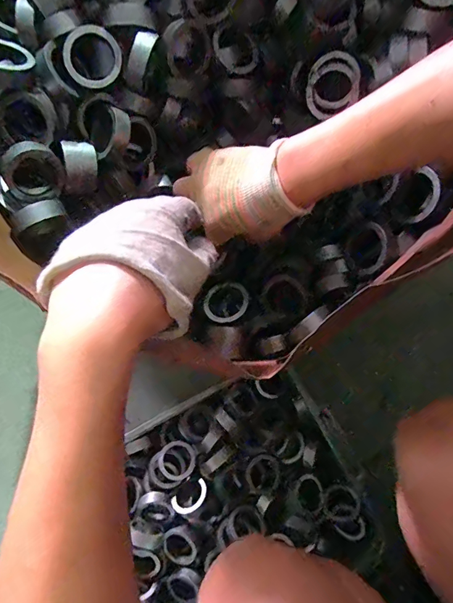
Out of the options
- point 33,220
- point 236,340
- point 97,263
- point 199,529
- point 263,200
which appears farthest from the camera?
point 199,529

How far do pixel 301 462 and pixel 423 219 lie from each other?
37.8 centimetres

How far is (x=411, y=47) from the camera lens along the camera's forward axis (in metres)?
0.38

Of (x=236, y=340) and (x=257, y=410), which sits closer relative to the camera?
(x=236, y=340)

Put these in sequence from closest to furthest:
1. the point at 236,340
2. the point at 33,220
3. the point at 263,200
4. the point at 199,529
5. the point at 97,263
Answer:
1. the point at 97,263
2. the point at 263,200
3. the point at 33,220
4. the point at 236,340
5. the point at 199,529

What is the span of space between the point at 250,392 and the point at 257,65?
0.42m

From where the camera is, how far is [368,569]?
1.754 feet

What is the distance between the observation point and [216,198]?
36.5cm

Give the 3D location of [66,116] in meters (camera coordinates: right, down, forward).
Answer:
(-0.158, -0.183, 0.398)

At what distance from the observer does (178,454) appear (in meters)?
0.59

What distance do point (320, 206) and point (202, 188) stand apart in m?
0.14

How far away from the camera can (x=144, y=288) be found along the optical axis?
21.4cm

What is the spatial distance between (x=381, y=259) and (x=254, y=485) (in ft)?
1.22

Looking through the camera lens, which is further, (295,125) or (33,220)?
(295,125)

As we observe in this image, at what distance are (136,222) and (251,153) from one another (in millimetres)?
169

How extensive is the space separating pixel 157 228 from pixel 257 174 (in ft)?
0.47

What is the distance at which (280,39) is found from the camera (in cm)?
40.5

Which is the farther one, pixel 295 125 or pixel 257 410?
pixel 257 410

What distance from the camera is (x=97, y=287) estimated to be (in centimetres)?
20.8

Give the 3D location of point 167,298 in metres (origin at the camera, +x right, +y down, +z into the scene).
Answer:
(-0.032, -0.002, 0.220)

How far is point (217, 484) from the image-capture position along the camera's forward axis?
1.880 feet

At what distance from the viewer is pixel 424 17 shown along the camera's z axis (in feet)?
1.18

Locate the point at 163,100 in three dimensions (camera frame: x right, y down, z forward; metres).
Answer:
(-0.064, -0.206, 0.410)
